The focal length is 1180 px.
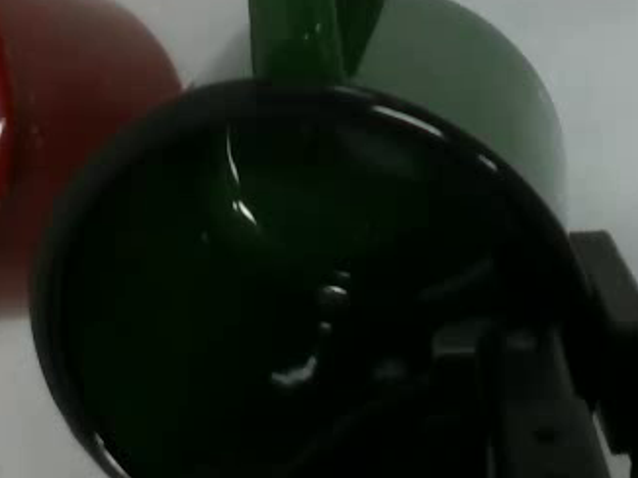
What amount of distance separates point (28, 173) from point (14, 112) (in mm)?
13

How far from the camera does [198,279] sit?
226 mm

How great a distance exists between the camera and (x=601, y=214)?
0.29 metres

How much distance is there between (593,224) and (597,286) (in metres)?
0.12

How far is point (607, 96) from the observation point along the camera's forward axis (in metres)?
0.29

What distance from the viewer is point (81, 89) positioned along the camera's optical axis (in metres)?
0.25

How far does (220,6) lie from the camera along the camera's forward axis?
1.043 ft

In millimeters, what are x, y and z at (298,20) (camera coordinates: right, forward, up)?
(-3, 165, 31)

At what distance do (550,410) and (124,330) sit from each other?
101mm

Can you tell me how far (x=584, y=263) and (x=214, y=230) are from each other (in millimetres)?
79

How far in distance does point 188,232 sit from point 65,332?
1.55 inches

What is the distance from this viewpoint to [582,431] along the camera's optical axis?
0.402ft

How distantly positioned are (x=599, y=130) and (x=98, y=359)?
142 millimetres

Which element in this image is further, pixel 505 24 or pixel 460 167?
pixel 505 24

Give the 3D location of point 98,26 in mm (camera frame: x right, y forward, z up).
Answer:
(-52, 278, 50)

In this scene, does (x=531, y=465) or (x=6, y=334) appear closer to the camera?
(x=531, y=465)

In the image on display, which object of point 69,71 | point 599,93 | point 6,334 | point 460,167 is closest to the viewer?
point 460,167

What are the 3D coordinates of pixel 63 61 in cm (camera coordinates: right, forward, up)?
(-5.3, 24.8, 3.7)

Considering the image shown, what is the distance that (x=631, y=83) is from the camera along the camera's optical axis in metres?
0.28

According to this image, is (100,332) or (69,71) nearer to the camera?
(100,332)

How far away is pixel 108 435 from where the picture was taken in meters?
0.20

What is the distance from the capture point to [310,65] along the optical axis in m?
0.16

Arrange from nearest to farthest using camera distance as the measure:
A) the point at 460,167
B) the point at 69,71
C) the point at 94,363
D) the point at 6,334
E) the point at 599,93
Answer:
the point at 460,167, the point at 94,363, the point at 69,71, the point at 599,93, the point at 6,334
